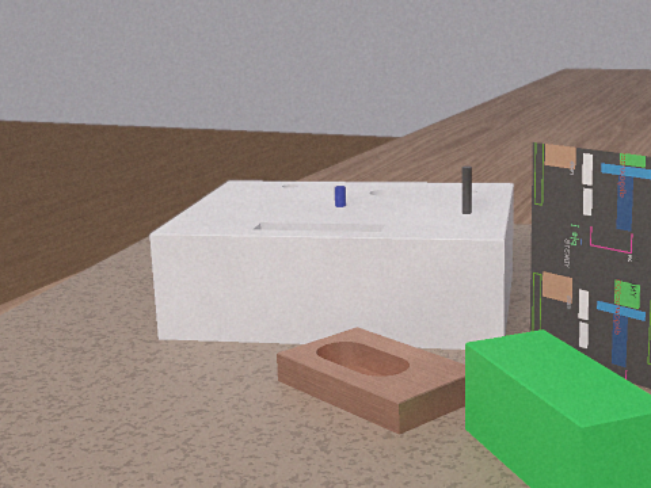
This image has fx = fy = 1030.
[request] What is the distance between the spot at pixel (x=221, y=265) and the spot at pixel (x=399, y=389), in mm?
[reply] 142 mm.
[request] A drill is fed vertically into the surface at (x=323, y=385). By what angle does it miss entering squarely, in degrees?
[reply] 90 degrees.
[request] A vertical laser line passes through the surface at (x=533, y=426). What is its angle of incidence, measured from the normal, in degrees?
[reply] 90 degrees.
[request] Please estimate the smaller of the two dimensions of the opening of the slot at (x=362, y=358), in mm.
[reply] 26 mm.
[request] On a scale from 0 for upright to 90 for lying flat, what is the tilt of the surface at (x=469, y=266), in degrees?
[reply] 0 degrees.
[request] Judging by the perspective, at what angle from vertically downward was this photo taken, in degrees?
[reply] 75 degrees.
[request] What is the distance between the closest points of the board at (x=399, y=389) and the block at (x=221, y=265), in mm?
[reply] 10 mm.
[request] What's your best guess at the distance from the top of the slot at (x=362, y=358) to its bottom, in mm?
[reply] 13 mm.
